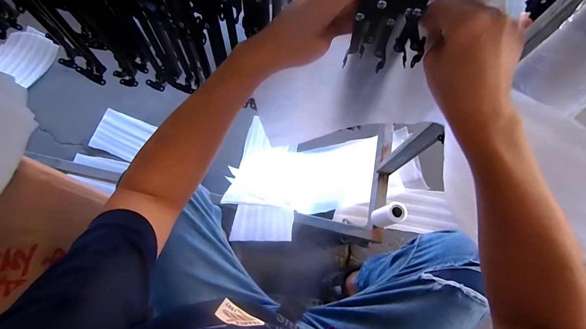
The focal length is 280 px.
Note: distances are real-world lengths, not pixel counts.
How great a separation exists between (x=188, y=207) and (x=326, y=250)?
51.9 cm

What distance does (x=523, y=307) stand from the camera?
239mm

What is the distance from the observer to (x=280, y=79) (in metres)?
0.317

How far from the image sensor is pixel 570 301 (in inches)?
8.47

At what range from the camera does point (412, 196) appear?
2.927 feet

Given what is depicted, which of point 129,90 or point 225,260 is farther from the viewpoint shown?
point 129,90

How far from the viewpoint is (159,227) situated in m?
0.282

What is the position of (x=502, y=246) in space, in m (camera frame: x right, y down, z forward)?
(0.184, 0.072, 0.248)

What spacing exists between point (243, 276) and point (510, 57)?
0.463 metres

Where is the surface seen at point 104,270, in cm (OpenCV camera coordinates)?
(-14.2, 8.0, 20.5)

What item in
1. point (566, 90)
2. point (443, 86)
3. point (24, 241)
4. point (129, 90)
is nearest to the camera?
point (443, 86)

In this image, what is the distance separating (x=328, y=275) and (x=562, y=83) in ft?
2.127

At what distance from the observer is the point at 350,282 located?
2.282ft

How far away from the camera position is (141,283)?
0.229 metres

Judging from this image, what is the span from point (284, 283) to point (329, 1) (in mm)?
768

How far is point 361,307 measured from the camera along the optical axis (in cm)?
46.1

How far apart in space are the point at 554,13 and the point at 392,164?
431 millimetres

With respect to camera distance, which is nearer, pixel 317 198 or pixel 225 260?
pixel 225 260

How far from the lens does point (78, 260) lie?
0.666 feet

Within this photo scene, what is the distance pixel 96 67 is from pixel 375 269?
2.148 feet

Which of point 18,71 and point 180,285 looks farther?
point 18,71

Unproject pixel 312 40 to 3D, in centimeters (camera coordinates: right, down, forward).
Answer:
(1.8, -11.5, 25.7)

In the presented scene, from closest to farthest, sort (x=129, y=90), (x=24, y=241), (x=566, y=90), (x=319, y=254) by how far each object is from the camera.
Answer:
(x=566, y=90) → (x=24, y=241) → (x=319, y=254) → (x=129, y=90)
